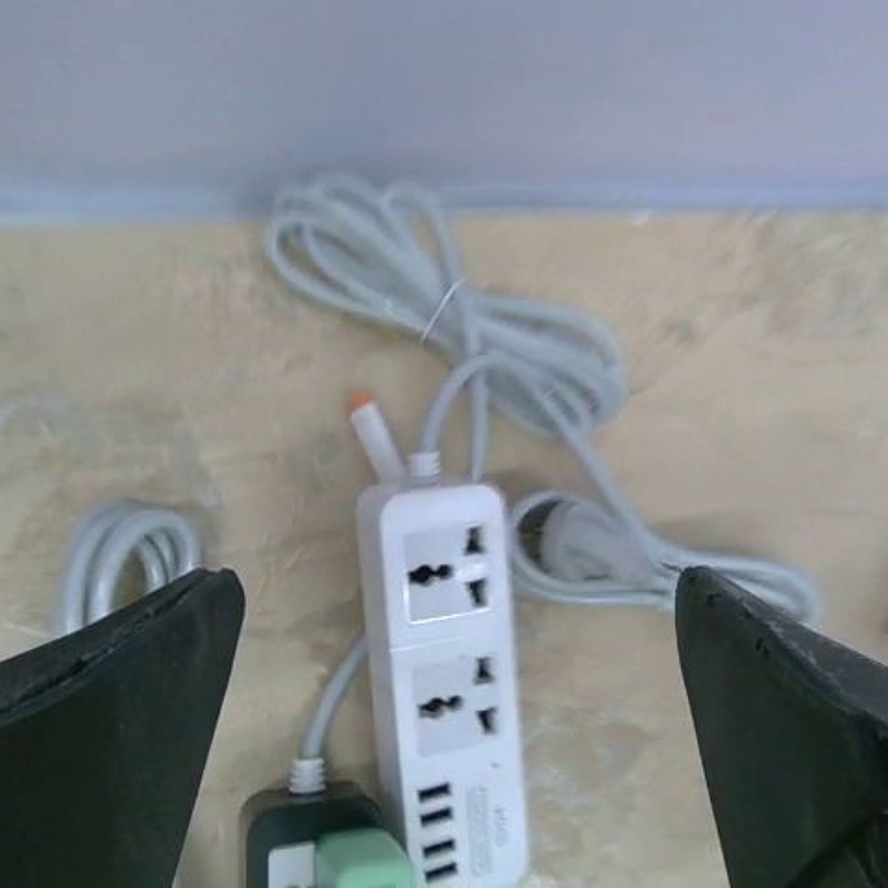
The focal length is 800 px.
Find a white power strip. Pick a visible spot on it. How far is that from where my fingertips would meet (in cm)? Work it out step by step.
Where the fingertips would meet: pixel (454, 586), depth ≈ 14.8 cm
White power strip: pixel (433, 526), depth ≈ 28.9 cm
Ahead = object depth - fingertip depth = 28.9 - 14.8 = 14.1 cm
Right of the fingertips ≈ -1.5 cm
Down from the fingertips ≈ 0.2 cm
Total distance = √(ahead² + right² + down²) = √(14.1² + (-1.5)² + 0.2²) = 14.2 cm
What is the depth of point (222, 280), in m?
0.34
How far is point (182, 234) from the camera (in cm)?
34.3
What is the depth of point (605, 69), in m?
0.32
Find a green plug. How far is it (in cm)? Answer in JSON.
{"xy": [367, 851], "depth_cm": 27.0}
